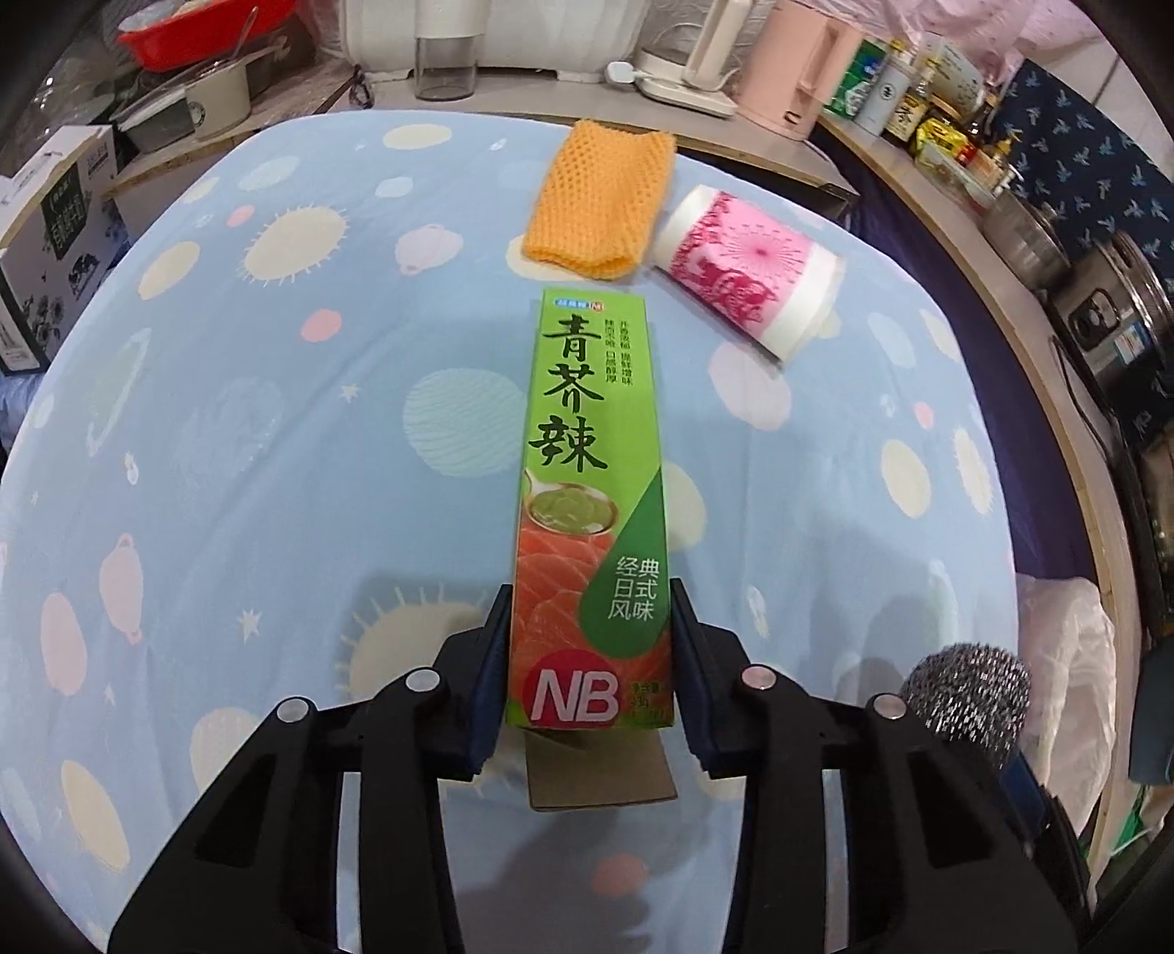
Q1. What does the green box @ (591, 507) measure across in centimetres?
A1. 3.7

